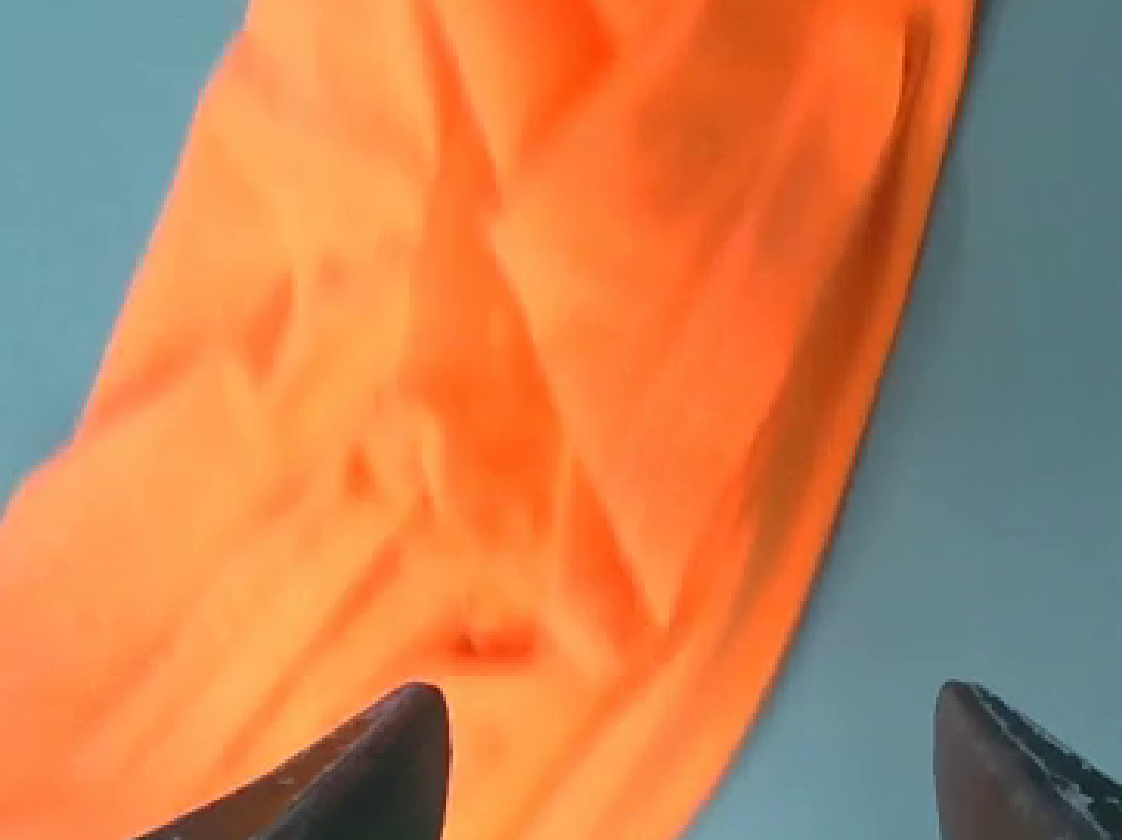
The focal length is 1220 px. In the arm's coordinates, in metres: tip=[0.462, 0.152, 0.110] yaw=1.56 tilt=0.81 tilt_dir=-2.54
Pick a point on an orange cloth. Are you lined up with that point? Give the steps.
Orange cloth: pixel (494, 358)
Going straight down, the gripper lands at: (947, 548)
Error right in the picture: about -0.092 m
Error up in the picture: about 0.031 m
Picture right, in the arm's axes = (cos(yaw), sin(yaw)) = (cos(1.56), sin(1.56)) = (0.011, 1.000)
Picture up, in the arm's axes = (-sin(yaw), cos(yaw)) = (-1.000, 0.011)
Move = error right * picture right + error up * picture up = -0.092 * (0.011, 1.000) + 0.031 * (-1.000, 0.011) = (-0.032, -0.092) m
Target = tip + move = (0.462, 0.152) + (-0.032, -0.092) = (0.430, 0.060) m
Length of the move = sqrt((-0.032)^2 + (-0.092)^2) = 0.097 m
Lined up (within 0.02 m)? 0.097 >= 0.02, so no
